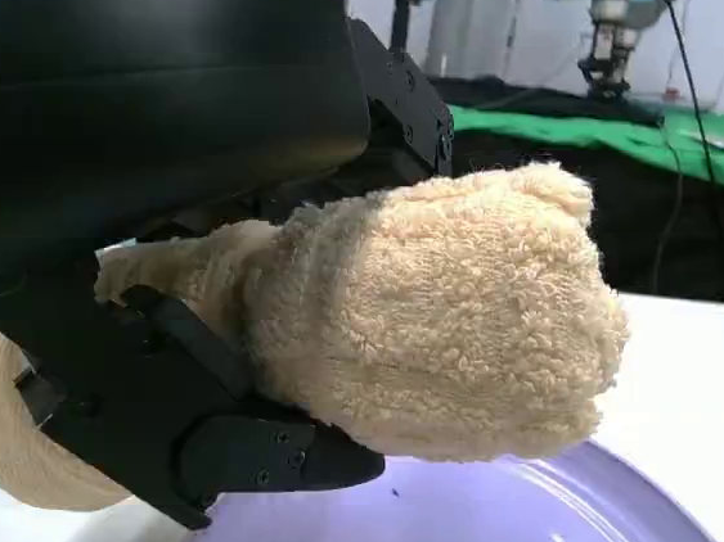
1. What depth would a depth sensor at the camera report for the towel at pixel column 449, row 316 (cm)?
8.5
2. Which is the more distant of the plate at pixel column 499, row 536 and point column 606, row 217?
point column 606, row 217
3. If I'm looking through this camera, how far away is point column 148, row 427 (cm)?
8.5
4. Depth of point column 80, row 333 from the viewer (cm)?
7.8
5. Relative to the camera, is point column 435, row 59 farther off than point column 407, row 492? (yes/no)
Yes.
